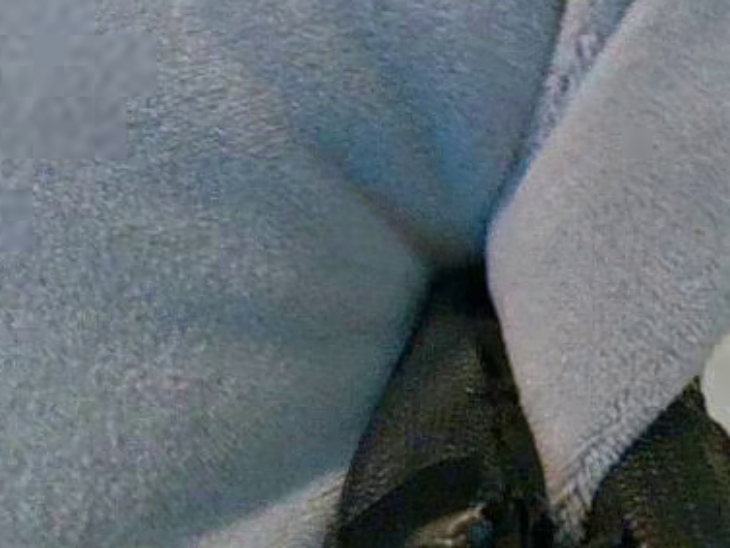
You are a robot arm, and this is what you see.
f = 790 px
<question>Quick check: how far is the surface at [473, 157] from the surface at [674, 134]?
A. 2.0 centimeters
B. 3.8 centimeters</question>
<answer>A</answer>
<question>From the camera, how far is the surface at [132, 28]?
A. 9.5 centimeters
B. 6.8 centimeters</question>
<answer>B</answer>
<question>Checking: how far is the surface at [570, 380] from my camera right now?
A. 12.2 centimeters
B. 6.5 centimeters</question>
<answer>B</answer>
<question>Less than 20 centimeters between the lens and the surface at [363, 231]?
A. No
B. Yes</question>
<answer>B</answer>
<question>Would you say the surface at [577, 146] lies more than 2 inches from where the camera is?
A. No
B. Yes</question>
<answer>B</answer>
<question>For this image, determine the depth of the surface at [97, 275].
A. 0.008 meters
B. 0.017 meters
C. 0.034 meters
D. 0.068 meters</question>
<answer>D</answer>
